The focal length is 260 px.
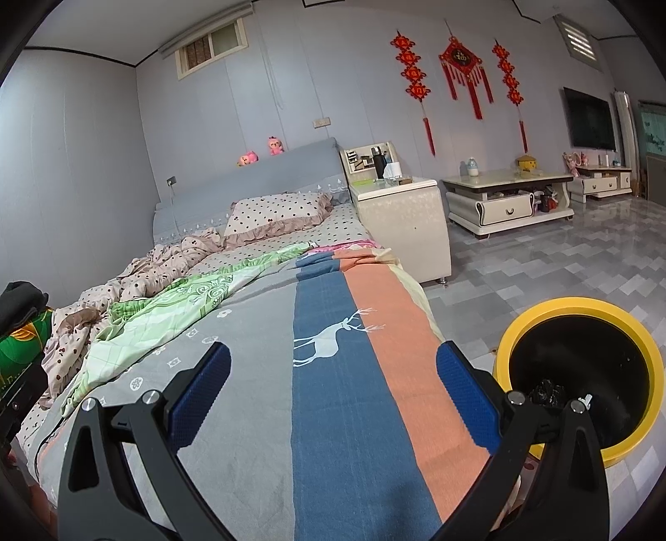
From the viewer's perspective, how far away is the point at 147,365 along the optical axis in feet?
1.606

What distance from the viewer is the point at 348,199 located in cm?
197.9

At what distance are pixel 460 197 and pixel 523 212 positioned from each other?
1.950 feet

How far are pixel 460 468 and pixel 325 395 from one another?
0.199 metres

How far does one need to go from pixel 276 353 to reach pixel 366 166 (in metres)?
1.934

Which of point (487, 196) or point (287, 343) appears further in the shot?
point (487, 196)

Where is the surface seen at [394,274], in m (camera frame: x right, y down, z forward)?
(0.141, 0.010, 0.589)

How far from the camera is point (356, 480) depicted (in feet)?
0.614

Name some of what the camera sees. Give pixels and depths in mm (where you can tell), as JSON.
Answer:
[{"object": "pale nightstand", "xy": [404, 225], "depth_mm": 1297}, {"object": "low white cabinet", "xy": [508, 200], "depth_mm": 1676}, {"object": "yellow-rimmed bin", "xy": [583, 308]}, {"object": "grey tiled floor", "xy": [541, 258], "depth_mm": 1315}]

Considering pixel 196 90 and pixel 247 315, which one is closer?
pixel 247 315

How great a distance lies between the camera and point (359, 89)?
1.961 m

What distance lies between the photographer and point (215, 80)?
187.2cm

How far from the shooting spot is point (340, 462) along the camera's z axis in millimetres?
213

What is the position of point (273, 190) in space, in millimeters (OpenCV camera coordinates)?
(-505, -659, 2002)

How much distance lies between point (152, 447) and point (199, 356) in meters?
0.532

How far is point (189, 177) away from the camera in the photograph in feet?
7.487

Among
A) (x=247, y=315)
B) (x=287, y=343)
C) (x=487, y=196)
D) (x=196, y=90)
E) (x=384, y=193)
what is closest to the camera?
(x=287, y=343)

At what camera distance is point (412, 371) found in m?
0.313
